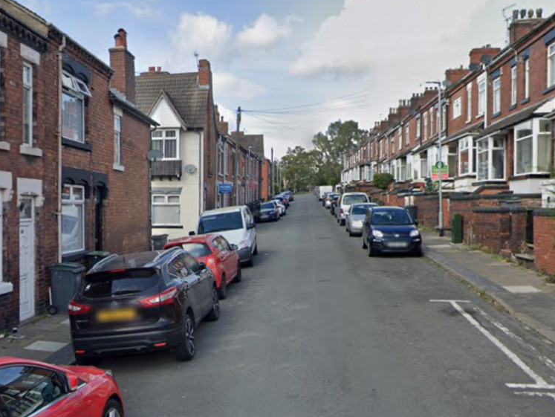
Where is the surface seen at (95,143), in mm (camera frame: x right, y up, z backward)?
(-4718, 1704, -13611)

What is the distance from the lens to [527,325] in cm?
853

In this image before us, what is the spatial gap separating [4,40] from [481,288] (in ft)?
35.2

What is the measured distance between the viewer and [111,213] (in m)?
14.8

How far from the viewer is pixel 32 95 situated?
10.6 m

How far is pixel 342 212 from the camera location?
3184cm

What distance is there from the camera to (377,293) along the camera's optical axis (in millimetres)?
11458

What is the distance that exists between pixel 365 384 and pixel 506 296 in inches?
228

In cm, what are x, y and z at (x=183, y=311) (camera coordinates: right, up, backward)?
(-129, -140, -723)

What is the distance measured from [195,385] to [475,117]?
88.3 feet

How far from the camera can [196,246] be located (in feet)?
39.2

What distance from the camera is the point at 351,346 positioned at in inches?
297

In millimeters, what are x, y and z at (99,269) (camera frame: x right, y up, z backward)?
(-2449, -834, -7271)

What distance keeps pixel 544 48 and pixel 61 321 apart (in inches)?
780

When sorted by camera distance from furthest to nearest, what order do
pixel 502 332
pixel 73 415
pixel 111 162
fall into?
pixel 111 162
pixel 502 332
pixel 73 415

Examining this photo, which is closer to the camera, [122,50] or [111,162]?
[111,162]

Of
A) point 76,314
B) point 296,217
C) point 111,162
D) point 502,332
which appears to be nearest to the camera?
point 76,314

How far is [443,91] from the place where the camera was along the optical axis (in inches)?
1364

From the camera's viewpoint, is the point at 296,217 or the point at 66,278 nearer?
the point at 66,278

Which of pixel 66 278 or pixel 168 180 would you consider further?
pixel 168 180

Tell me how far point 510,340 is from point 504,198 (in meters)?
13.5

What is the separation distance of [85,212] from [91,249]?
949 mm

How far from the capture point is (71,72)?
12331mm
